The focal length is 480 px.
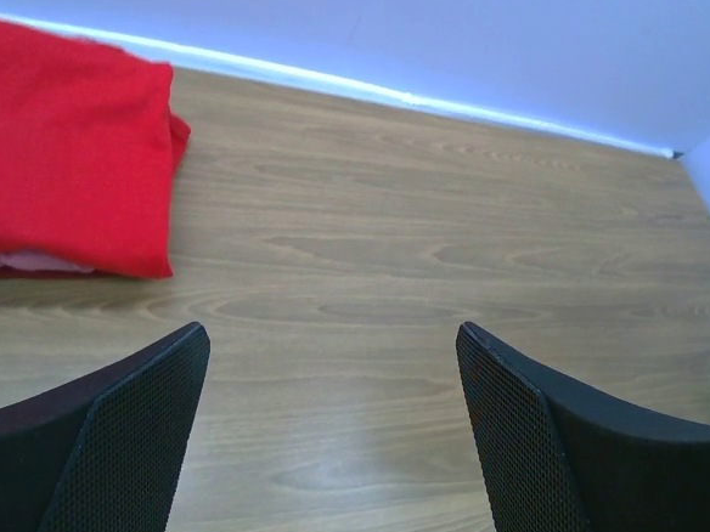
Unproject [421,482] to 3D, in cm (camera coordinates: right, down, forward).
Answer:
(5.7, 18.5, 40.2)

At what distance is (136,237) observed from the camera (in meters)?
0.346

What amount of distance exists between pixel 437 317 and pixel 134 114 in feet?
1.096

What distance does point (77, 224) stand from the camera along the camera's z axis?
0.324 meters

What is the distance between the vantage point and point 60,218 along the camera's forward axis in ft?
1.049

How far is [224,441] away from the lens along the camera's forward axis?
36.7cm

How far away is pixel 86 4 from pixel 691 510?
0.653 m

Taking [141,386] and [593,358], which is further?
[593,358]

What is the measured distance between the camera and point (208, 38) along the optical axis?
0.569 meters

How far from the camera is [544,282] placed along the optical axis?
0.572 meters

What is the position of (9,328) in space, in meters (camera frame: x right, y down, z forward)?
(-0.264, 0.048, 0.355)

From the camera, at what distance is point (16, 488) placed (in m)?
0.064

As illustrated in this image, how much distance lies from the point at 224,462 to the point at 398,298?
0.227 m

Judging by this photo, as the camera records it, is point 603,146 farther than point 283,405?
Yes

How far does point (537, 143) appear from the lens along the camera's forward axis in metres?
0.715

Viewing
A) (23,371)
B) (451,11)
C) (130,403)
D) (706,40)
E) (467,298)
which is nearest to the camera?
(130,403)

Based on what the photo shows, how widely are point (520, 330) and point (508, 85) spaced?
1.219ft

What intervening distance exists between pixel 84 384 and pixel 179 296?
333 mm

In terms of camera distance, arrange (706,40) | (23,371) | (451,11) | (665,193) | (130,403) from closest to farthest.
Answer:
(130,403) → (23,371) → (451,11) → (706,40) → (665,193)

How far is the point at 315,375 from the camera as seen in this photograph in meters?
0.418

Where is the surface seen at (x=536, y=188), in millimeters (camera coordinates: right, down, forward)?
(250, -106, 659)

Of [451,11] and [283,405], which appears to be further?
[451,11]

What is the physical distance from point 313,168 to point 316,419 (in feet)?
0.914
